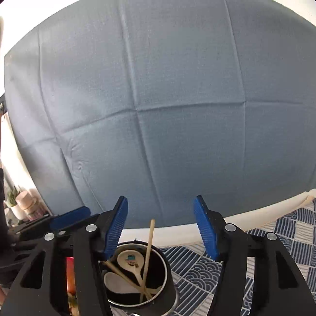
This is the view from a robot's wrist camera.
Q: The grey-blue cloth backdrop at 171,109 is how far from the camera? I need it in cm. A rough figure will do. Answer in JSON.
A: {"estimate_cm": 25}
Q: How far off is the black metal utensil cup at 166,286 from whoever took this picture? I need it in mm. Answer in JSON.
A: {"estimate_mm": 124}
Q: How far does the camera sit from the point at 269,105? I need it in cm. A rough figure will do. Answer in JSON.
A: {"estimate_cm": 23}
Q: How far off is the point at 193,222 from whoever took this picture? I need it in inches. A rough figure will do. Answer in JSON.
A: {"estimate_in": 15}
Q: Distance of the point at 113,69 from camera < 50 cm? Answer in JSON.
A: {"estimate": true}
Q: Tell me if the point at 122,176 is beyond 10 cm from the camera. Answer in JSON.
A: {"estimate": true}
